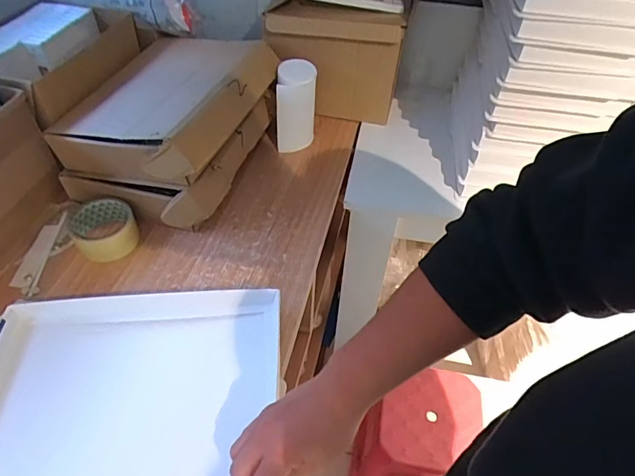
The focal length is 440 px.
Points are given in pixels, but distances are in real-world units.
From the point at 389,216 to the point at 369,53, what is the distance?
286 millimetres

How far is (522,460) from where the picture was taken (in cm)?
24.3

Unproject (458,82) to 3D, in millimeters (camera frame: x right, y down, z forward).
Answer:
(289, -320, 913)

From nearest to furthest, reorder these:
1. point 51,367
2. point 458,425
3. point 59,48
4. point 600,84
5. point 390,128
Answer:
point 51,367 → point 600,84 → point 59,48 → point 390,128 → point 458,425

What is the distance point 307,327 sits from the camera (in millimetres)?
732

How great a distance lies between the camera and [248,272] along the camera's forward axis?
60.6 cm

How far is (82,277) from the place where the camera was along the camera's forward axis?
1.928 feet

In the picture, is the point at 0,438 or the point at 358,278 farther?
the point at 358,278

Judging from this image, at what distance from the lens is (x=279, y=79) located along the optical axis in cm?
70.7

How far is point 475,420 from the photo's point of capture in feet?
3.317

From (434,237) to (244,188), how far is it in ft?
1.070

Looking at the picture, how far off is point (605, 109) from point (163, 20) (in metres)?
0.685

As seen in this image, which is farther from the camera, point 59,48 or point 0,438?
point 59,48

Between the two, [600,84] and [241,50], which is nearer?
[600,84]

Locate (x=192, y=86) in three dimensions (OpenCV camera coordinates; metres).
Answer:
(-0.186, -0.225, 0.661)

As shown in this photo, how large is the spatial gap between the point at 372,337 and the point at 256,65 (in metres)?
0.501

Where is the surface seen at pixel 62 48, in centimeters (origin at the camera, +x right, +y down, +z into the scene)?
(-38.7, -28.8, 67.4)

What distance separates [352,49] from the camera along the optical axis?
762 millimetres

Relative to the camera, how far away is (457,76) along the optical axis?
915 mm

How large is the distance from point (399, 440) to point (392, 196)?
21.79 inches

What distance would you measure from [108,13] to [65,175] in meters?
0.288

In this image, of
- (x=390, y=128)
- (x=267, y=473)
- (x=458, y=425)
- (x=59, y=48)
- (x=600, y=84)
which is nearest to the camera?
(x=267, y=473)

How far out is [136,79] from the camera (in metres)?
0.709
